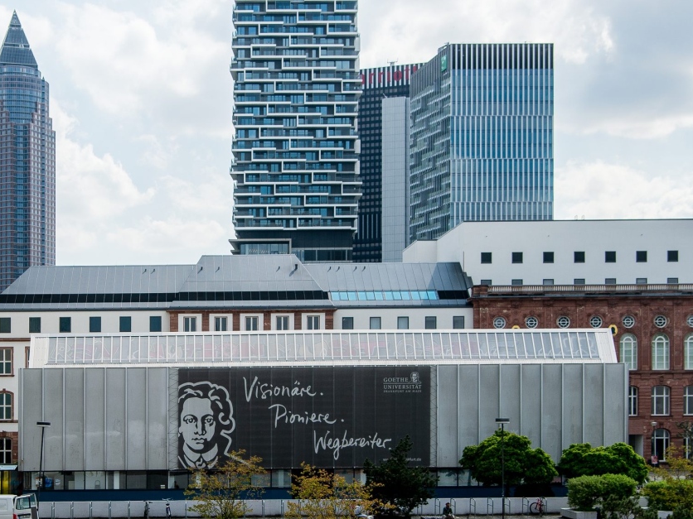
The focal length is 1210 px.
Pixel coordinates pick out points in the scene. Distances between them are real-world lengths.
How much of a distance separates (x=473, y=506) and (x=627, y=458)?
10.2 m

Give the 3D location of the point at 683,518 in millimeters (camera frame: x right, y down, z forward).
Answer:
(17195, 13241, 62083)

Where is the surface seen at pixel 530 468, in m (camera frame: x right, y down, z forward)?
(11.44, 13.07, 75.74)

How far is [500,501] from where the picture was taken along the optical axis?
78.2 m

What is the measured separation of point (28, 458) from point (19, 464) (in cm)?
68

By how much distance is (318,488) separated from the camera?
197 feet

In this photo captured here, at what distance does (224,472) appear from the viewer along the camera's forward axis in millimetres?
74028

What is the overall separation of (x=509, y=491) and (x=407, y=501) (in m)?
13.3

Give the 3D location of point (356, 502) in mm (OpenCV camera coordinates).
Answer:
(514, 12092, 60284)

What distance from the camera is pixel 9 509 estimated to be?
63760mm

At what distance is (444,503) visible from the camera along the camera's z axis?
7872cm

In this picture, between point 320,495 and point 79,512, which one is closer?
point 320,495

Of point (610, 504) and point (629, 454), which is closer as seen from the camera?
point (610, 504)

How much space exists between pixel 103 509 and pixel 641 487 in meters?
34.6

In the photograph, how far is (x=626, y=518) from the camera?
64.4m

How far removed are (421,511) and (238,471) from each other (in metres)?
15.6

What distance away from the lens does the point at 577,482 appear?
70.1 m

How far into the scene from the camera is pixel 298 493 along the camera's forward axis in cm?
6511

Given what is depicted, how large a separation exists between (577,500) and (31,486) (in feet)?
114

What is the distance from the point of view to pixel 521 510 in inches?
3058

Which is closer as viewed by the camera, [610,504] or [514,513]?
[610,504]
